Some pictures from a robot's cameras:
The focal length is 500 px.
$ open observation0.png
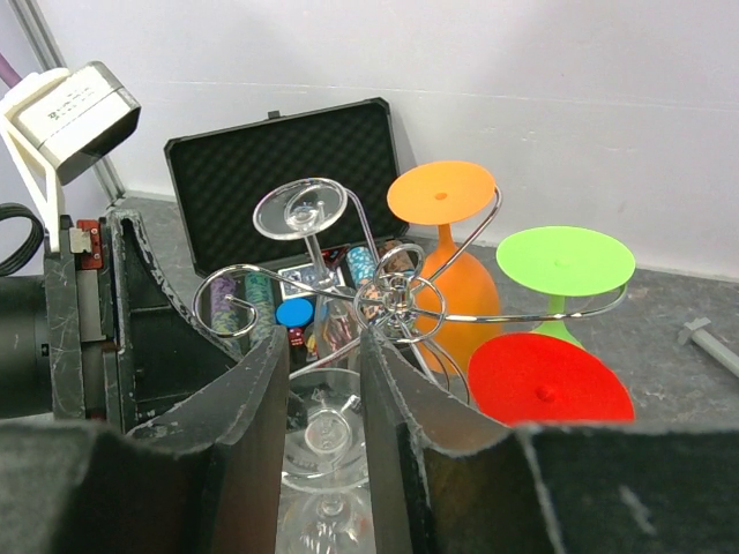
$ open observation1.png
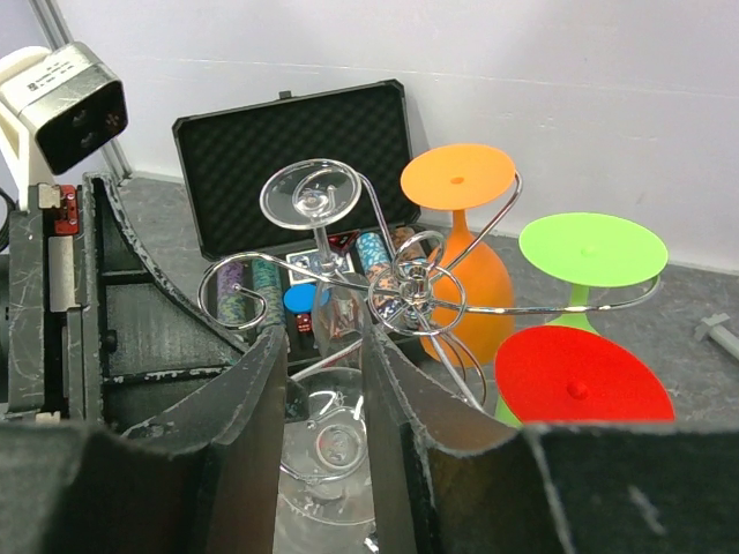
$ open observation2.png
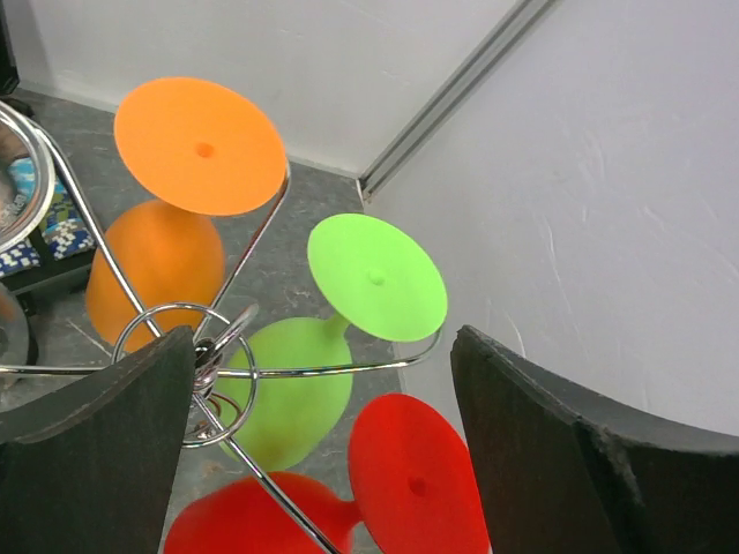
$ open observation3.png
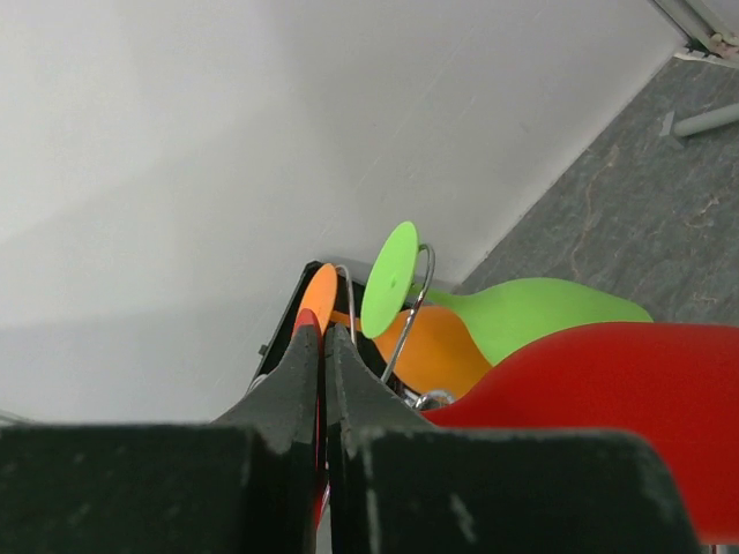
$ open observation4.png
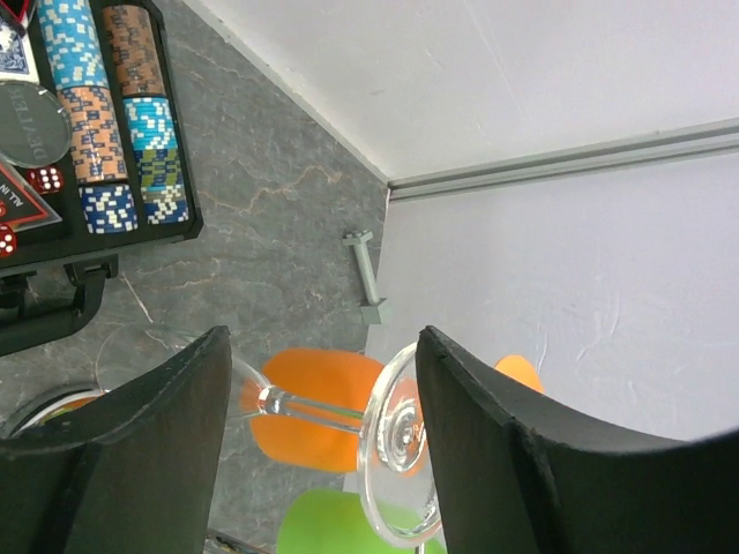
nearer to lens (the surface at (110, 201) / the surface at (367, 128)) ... surface at (110, 201)
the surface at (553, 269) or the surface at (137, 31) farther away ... surface at (553, 269)
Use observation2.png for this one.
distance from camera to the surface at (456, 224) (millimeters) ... 682
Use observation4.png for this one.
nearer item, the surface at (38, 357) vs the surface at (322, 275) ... surface at (38, 357)
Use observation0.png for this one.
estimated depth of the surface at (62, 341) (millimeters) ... 166
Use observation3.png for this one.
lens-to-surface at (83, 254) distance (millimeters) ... 770
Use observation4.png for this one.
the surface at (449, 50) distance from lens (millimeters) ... 571
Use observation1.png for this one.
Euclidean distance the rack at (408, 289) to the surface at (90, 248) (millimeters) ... 171
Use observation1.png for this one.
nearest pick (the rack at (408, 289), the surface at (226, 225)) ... rack at (408, 289)
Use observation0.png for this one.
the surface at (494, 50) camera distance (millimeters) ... 662
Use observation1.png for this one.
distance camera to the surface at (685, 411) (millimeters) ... 586
